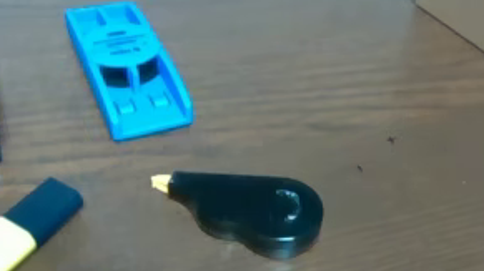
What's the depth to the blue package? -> 34.8 centimeters.
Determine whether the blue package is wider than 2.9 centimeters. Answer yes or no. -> Yes.
